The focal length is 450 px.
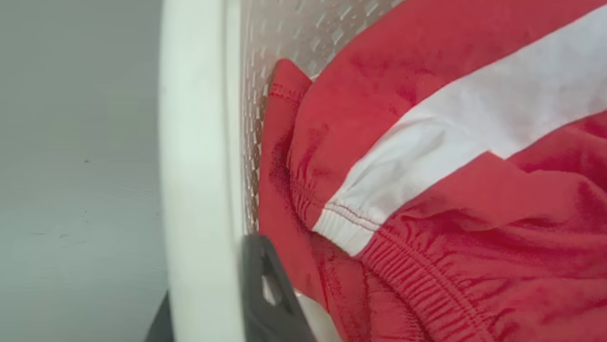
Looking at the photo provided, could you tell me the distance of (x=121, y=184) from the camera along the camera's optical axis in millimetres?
364

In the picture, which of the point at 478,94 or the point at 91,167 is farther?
the point at 91,167

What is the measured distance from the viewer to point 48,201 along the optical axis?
13.57 inches

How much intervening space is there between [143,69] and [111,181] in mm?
103

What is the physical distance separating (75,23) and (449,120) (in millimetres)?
343

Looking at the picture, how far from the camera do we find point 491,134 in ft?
0.592

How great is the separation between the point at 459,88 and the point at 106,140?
29.6cm

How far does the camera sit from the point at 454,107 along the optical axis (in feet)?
0.577

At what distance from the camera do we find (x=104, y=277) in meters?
0.335

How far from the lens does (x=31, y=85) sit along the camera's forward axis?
36.0cm

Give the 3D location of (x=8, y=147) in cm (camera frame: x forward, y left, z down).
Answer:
(34.5, 24.7, -2.3)

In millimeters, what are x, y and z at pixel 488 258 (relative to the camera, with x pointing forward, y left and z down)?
(157, -61, 30)

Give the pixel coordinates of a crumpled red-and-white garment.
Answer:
(553, 206)

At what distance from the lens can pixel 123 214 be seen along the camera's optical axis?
35.7cm

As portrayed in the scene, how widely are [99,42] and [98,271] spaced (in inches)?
7.87

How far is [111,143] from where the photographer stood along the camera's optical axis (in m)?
0.370
